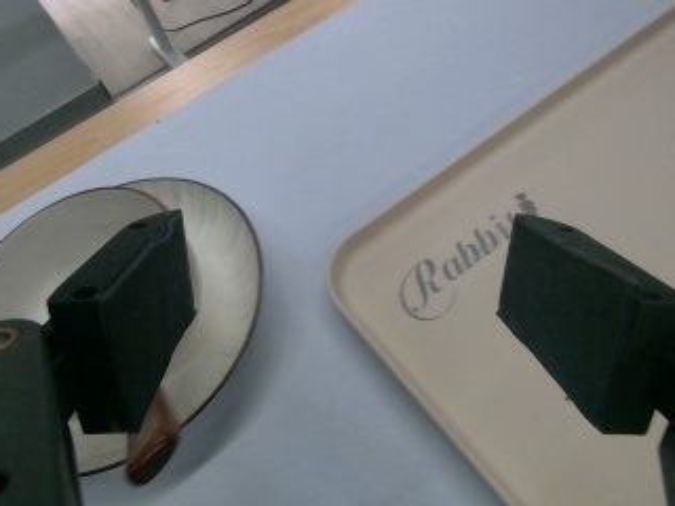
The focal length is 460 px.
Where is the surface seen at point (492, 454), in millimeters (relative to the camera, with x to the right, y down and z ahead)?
(67, 87, 201)

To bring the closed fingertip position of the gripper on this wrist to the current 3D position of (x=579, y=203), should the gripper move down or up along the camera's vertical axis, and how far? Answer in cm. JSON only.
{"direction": "up", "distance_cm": 2.3}

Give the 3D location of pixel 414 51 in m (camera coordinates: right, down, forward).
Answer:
(0.062, -0.164, 0.375)

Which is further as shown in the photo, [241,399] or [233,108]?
[233,108]

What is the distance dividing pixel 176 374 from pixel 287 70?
27.2 cm

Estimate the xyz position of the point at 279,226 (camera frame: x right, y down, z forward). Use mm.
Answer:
(-38, -17, 297)

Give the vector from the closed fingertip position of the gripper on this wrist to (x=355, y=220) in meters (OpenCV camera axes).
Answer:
(0.011, -0.016, 0.182)

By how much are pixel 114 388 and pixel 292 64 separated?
0.373 m

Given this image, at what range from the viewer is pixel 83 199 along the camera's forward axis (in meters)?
0.237

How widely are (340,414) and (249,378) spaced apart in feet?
0.173

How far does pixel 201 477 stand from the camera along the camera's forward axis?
218 millimetres

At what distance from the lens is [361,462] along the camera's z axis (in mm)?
210

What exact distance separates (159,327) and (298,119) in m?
0.290

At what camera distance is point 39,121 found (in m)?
1.485

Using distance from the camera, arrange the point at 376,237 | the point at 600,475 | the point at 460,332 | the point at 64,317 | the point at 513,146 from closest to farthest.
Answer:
the point at 64,317 < the point at 600,475 < the point at 460,332 < the point at 376,237 < the point at 513,146

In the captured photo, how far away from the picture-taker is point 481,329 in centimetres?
23.3

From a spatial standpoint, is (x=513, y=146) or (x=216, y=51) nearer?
(x=513, y=146)

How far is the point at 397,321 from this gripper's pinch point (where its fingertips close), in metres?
0.145

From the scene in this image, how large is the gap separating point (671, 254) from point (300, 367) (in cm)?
19.8

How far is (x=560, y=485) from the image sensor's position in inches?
7.50

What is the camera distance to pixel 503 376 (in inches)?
8.62

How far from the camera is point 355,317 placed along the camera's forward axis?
24.7 centimetres

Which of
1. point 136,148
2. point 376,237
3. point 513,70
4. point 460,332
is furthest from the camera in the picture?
point 136,148

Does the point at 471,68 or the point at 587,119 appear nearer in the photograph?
the point at 587,119

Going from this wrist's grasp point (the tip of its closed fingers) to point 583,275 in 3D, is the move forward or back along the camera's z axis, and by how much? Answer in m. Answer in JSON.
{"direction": "back", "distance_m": 0.022}

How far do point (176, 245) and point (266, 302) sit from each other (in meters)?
0.171

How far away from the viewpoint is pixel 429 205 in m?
0.281
